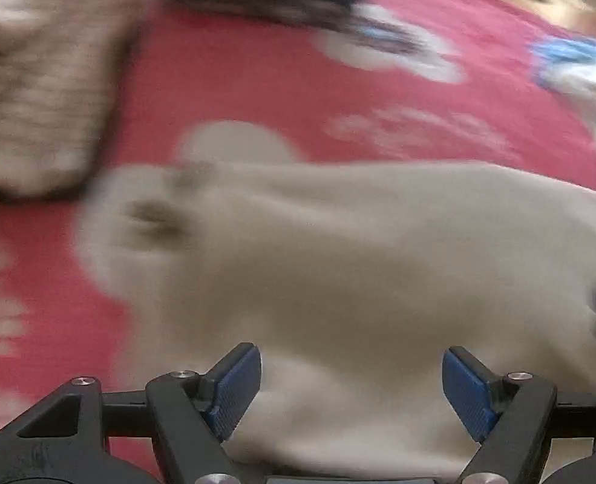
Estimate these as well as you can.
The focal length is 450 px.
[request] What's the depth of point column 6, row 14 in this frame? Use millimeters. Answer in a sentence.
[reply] That's 208 millimetres.
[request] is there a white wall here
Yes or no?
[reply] no
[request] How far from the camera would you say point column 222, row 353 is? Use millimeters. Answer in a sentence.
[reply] I'd say 209 millimetres.
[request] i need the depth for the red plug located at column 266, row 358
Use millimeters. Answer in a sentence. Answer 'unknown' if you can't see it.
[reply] unknown
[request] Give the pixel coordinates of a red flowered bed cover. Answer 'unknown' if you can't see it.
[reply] column 253, row 92
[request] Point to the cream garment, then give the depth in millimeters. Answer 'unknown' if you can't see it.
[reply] column 350, row 268, 236 millimetres
